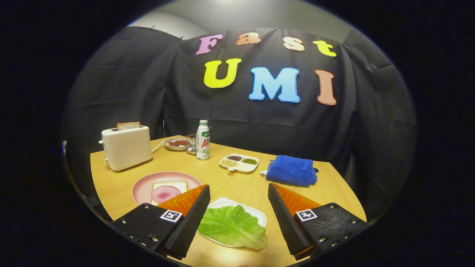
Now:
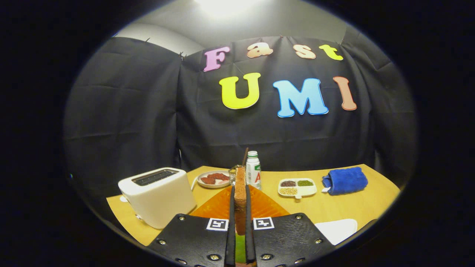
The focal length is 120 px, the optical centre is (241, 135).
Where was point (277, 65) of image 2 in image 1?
[260, 53]
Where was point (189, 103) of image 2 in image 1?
[177, 80]
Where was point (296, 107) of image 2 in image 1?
[267, 92]
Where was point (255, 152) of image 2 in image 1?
[205, 121]
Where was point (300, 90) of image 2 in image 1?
[275, 77]
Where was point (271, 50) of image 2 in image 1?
[259, 40]
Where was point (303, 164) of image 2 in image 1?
[264, 147]
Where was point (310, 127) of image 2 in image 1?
[278, 113]
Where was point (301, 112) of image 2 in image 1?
[271, 97]
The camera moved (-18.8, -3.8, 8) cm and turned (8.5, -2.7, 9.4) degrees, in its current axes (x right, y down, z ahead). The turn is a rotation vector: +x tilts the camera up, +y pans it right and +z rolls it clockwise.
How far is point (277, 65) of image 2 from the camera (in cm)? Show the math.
In image 1: (260, 53)
Lens distortion: too large to triangulate
Depth by eye ≈ 68.3 cm
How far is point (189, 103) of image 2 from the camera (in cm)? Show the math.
In image 1: (177, 80)
Lens distortion: too large to triangulate
Depth by eye ≈ 88.1 cm
